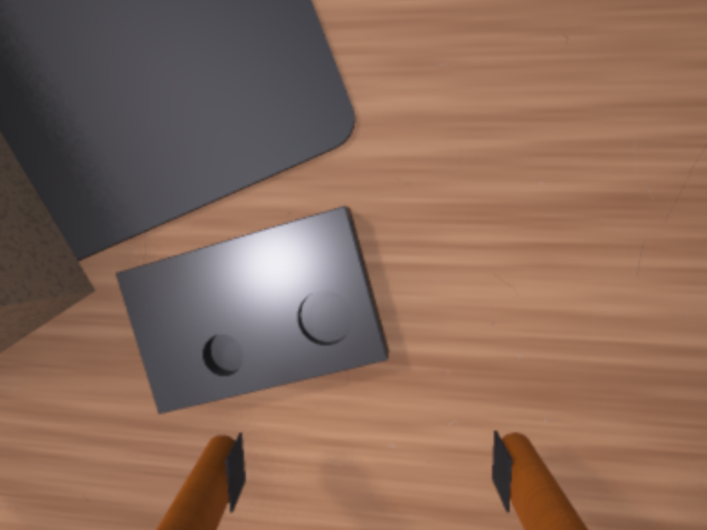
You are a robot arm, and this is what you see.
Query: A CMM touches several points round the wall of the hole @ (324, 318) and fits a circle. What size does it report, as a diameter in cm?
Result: 2.0 cm
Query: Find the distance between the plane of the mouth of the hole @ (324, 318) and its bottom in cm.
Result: 0.6 cm
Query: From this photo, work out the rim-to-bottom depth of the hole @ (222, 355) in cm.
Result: 0.7 cm
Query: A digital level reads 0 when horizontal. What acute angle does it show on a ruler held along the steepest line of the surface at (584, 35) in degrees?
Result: 0 degrees
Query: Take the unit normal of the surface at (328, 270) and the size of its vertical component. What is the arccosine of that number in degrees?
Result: 0 degrees
